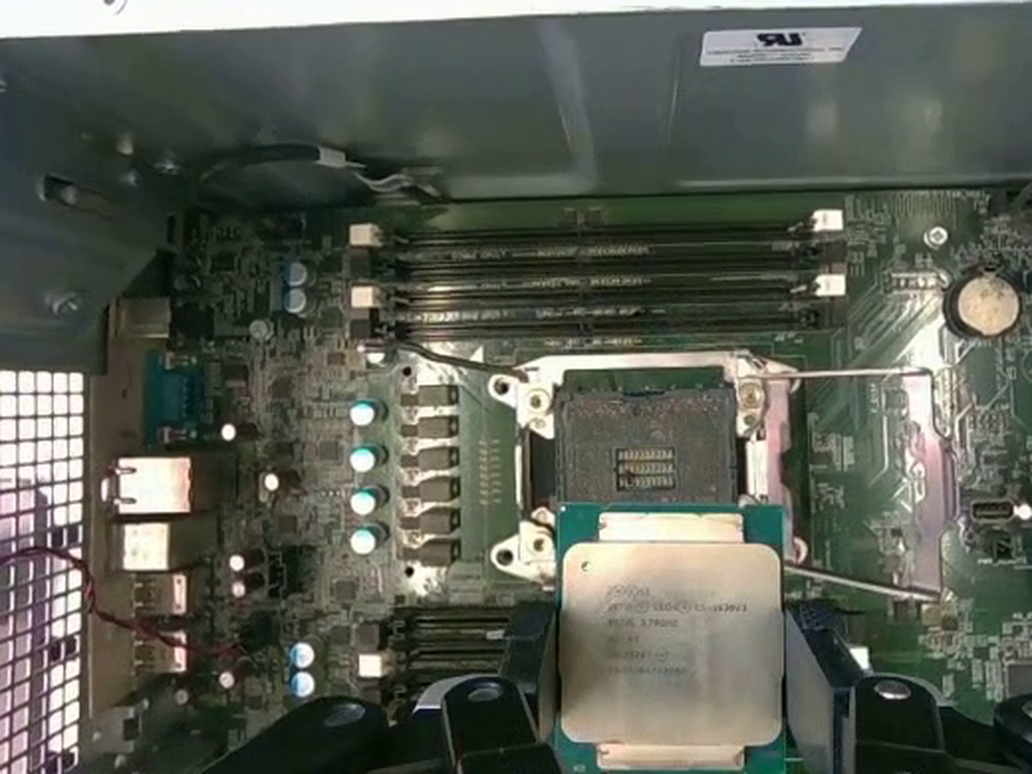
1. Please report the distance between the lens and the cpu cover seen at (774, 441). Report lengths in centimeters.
25.0 cm
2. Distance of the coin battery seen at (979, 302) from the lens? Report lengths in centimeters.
25.6 cm
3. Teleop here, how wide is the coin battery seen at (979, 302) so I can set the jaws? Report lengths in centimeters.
2.4 cm
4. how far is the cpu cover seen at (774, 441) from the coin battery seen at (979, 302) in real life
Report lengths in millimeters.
81 mm
